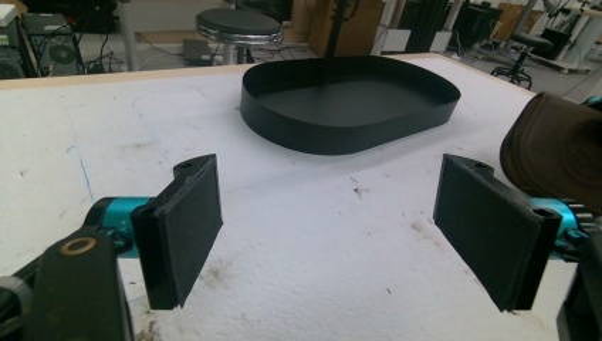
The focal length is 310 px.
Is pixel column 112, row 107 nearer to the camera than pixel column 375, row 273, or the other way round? Pixel column 375, row 273
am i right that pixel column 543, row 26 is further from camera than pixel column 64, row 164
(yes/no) Yes
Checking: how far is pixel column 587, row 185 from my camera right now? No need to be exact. Approximately 24 centimetres
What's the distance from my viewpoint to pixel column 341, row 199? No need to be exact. Approximately 24 centimetres
